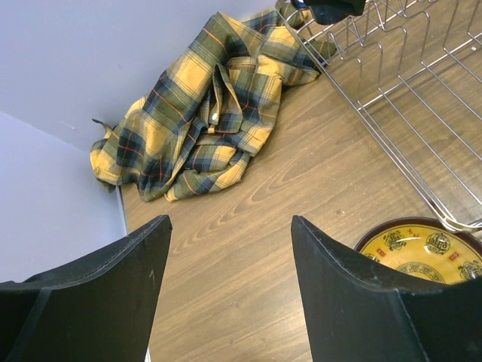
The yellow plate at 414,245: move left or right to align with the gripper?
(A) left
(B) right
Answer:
A
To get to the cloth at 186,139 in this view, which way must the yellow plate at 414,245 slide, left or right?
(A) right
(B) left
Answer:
B
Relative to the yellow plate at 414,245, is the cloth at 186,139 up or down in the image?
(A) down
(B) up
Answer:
B
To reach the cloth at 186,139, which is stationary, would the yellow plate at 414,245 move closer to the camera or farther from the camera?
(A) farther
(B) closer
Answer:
A
